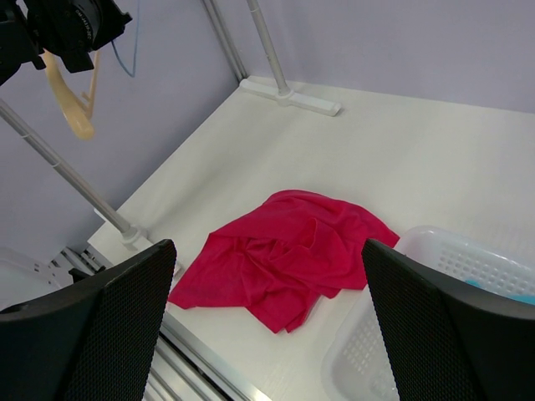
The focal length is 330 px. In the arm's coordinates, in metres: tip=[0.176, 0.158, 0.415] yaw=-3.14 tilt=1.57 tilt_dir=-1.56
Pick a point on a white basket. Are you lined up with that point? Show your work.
White basket: pixel (355, 368)
Where the gripper would land if it went straight down: (363, 398)
Error right in the image ≈ 0.000 m
Error up in the image ≈ 0.027 m
Image right, in the arm's axes = (cos(yaw), sin(yaw)) = (cos(-3.14), sin(-3.14)) = (-1.000, -0.002)
Image up, in the arm's axes = (-sin(yaw), cos(yaw)) = (0.002, -1.000)
Move = error right × image right + error up × image up = 0.000 × (-1.000, -0.002) + 0.027 × (0.002, -1.000) = (0.000, -0.027) m
Goal = tip + move = (0.176, 0.158) + (0.000, -0.027) = (0.176, 0.131) m
Length of the move = √(0.000² + (-0.027)²) = 0.027 m
Lined up (within 0.02 m)? 0.027 ≥ 0.02, so no
